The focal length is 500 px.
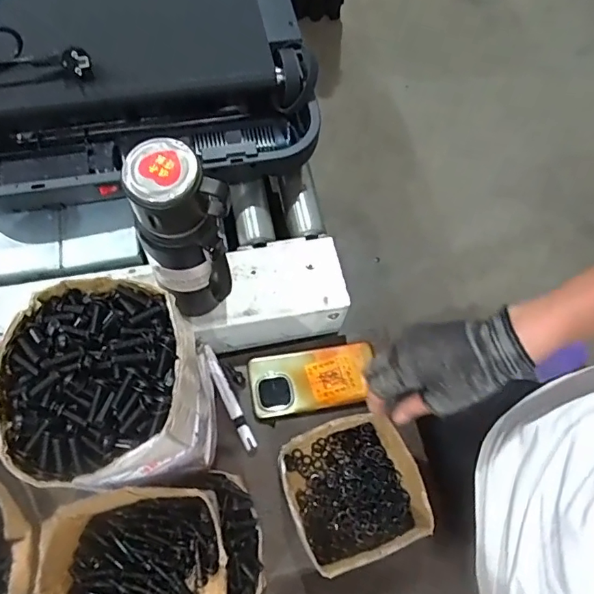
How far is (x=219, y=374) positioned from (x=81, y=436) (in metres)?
0.264

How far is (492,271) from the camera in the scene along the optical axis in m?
1.514

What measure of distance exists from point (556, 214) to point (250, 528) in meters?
1.445

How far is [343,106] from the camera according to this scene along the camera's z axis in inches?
66.65

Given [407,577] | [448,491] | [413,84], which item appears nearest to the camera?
[407,577]

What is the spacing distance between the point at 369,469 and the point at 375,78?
152.2 cm

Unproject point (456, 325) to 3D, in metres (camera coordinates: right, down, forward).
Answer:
(0.145, 0.026, 0.458)

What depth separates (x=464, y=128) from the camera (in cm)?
195.7

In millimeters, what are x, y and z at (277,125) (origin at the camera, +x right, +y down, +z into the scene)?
(-27, -242, 706)

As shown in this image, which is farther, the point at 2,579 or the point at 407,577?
the point at 407,577

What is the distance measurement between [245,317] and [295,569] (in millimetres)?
293

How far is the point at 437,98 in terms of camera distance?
73.10 inches

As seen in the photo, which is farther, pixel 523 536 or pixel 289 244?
pixel 289 244

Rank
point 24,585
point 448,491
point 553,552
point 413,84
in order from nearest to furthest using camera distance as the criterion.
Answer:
point 553,552
point 24,585
point 448,491
point 413,84

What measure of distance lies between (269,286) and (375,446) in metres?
0.234

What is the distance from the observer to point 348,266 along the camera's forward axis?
1450mm

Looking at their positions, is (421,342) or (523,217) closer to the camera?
(421,342)

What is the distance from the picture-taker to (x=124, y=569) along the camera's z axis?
0.453 meters

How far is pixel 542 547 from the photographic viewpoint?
39.0cm

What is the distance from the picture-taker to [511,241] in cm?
155.3

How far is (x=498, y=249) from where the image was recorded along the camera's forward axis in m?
1.545

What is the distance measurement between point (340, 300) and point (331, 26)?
5.097 feet

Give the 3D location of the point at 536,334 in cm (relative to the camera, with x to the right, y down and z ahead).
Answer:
(20.7, 3.3, 43.7)
